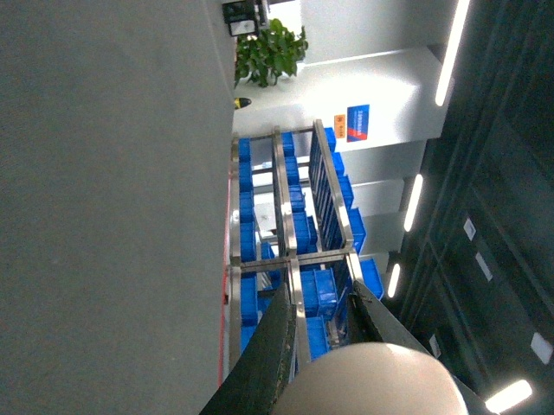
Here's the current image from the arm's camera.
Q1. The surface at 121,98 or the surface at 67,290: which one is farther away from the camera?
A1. The surface at 121,98 is deeper.

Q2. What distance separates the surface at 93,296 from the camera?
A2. About 31 cm from the camera.

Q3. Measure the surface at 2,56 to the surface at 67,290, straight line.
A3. Close to 18 cm.

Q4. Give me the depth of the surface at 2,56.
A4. Somewhere near 24 cm.

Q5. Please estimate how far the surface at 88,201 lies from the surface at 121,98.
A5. roughly 16 cm

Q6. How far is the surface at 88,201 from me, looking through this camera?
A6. Roughly 32 cm from the viewpoint.

